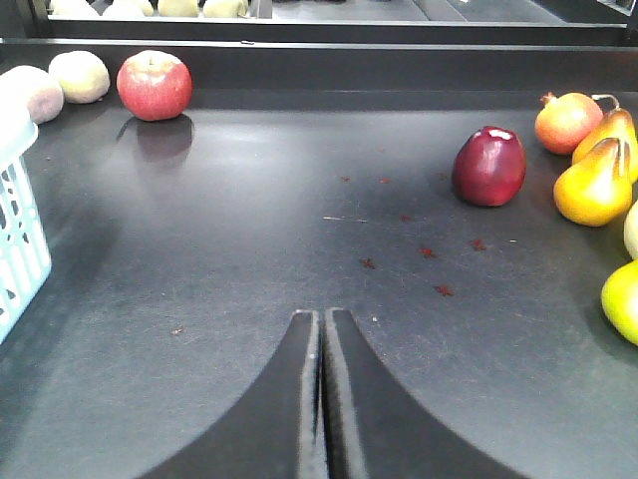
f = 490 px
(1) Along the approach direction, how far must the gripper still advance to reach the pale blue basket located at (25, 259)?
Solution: Around 267 mm
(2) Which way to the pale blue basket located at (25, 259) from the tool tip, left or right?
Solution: Left
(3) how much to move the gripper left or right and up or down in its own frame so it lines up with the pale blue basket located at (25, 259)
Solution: 234 mm to the left and 101 mm down
